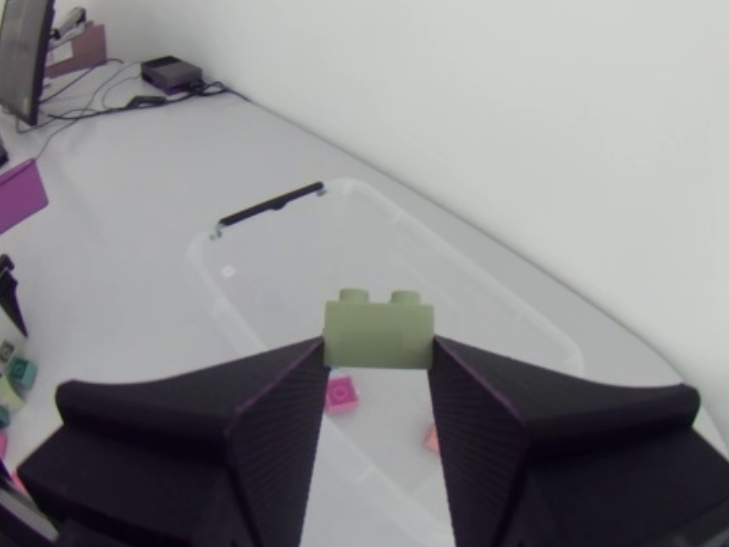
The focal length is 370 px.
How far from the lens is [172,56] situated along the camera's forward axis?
0.942m

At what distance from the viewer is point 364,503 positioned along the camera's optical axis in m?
0.312

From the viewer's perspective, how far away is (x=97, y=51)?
1.406m

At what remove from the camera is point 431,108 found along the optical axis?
585 mm

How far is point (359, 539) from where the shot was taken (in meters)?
0.285

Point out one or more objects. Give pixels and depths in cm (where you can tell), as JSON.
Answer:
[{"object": "clear container", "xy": [238, 283]}, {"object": "light green brick", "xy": [377, 327], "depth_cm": 10.4}]

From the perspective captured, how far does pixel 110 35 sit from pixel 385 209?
2084mm

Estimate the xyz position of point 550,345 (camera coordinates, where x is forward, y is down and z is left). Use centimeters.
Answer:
(27.1, 6.0, -14.9)

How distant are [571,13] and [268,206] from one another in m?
0.471

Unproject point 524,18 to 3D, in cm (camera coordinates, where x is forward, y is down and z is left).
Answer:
(40.3, -36.2, -22.6)

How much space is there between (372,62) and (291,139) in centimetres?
24.5

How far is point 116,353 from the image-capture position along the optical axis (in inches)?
14.23

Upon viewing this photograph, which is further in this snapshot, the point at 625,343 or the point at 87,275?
the point at 625,343

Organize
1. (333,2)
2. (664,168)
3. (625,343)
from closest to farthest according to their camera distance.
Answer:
(664,168)
(625,343)
(333,2)

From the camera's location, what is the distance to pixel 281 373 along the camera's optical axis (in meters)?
0.066

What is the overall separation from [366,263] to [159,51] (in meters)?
1.341

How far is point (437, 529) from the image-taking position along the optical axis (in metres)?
0.158

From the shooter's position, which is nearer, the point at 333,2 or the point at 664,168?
the point at 664,168
